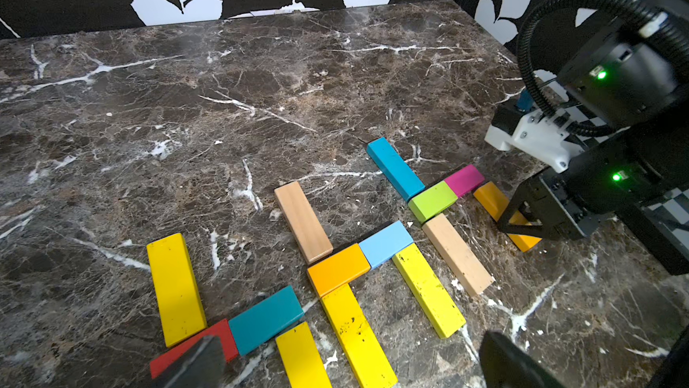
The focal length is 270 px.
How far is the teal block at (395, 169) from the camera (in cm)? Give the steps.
Actual size ≈ 9.1 cm
Endpoints: (372, 141), (416, 194)
Size in pixels = √((416 − 372)² + (194 − 141)²) = 69 px
Depth = focal length × actual size ÷ size in pixels = 270 × 9.1 ÷ 69 = 35.6 cm
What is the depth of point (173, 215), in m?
0.28
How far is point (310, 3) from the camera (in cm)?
56.3
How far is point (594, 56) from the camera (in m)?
0.18
